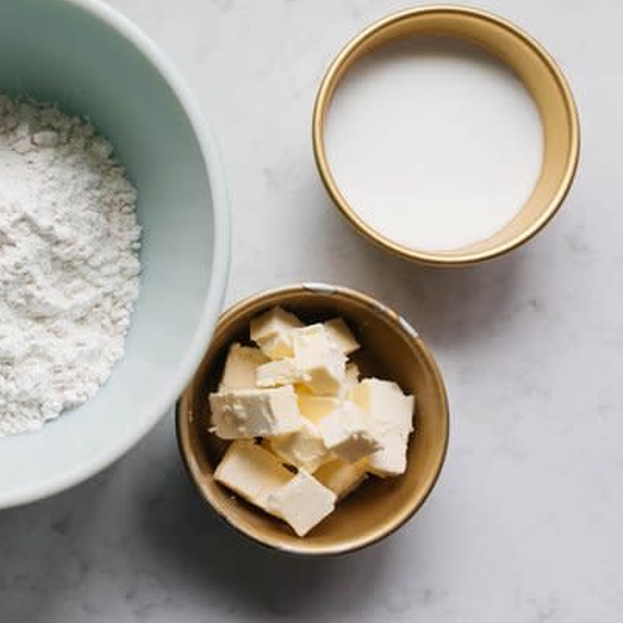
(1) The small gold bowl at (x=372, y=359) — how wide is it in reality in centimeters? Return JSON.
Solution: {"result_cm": 10}
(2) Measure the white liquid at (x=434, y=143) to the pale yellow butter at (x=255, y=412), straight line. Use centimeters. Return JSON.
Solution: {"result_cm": 14}
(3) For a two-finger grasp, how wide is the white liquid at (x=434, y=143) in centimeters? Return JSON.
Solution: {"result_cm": 8}
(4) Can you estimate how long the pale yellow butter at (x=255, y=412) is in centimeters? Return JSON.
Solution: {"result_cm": 3}
